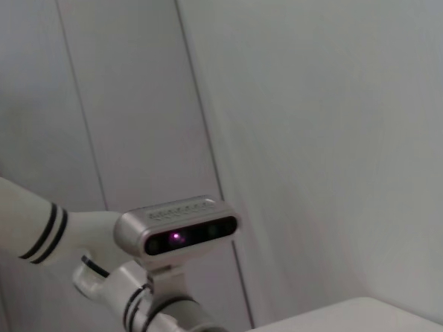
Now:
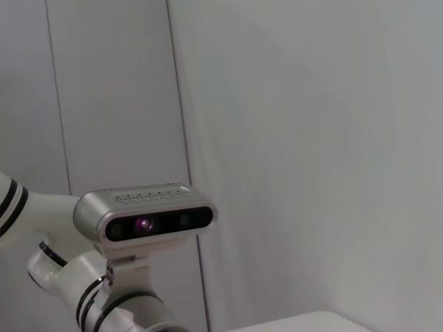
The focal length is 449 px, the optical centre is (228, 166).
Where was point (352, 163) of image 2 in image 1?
[370, 149]
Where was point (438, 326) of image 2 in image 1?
out of view
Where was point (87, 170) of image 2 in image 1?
[116, 179]
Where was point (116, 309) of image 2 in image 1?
[159, 314]
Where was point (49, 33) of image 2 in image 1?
[66, 52]
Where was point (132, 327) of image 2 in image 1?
[176, 329]
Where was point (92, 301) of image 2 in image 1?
[137, 308]
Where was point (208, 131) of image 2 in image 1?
[228, 129]
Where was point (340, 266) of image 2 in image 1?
[369, 249]
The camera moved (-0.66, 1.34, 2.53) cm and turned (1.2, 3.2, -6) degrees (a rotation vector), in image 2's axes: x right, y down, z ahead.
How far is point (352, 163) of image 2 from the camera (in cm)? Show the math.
Same point in image 1: (370, 149)
Lens distortion: small
With the camera's turn undone = (370, 149) rotated by (-1.2, -3.2, 6) degrees = (343, 172)
Shift in x = 343 - 352 = -9 px, too small to triangulate
Estimated depth ≈ 64.6 cm
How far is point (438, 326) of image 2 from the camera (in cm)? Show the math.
Same point in image 1: out of view, so can't triangulate
Estimated depth ≈ 54.6 cm
